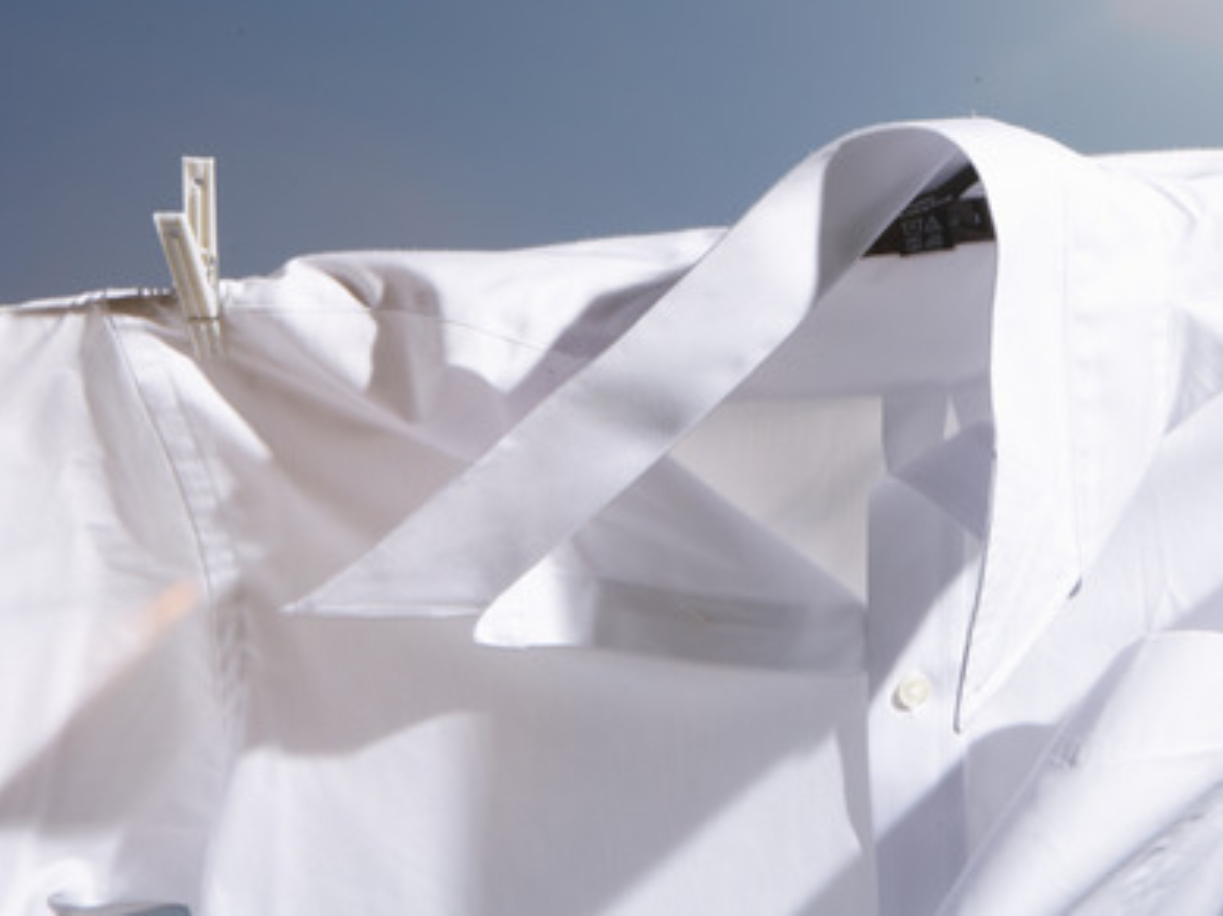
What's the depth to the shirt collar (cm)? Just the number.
61.4
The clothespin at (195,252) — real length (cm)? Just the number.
6.8
